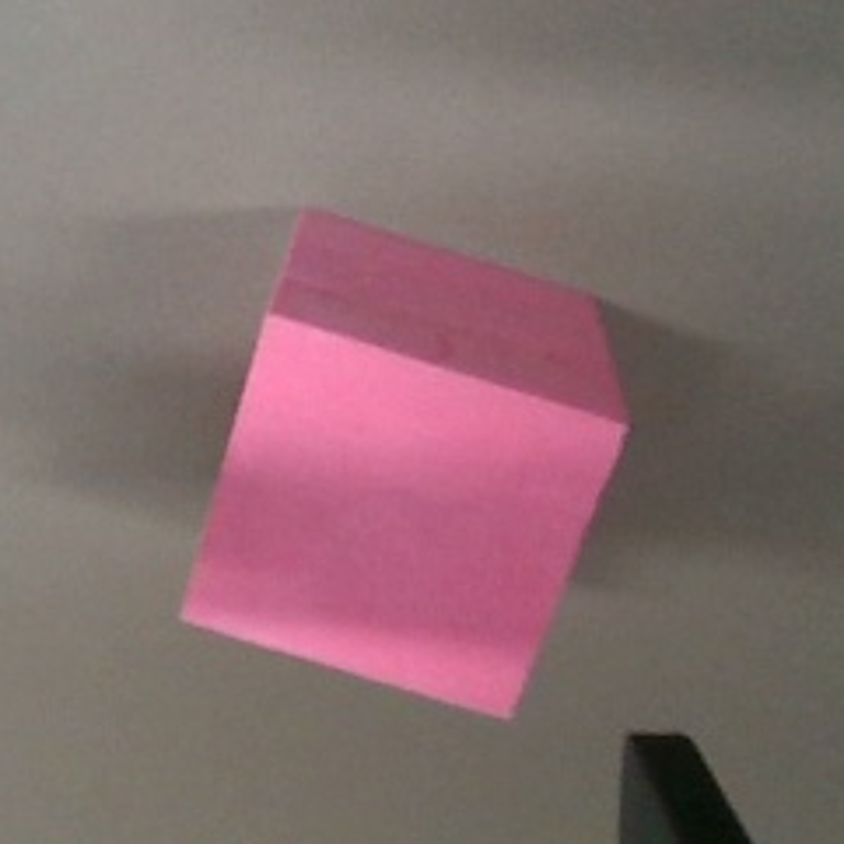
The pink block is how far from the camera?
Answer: Looks like 21.7cm.
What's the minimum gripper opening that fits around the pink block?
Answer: Probably around 5.9cm.
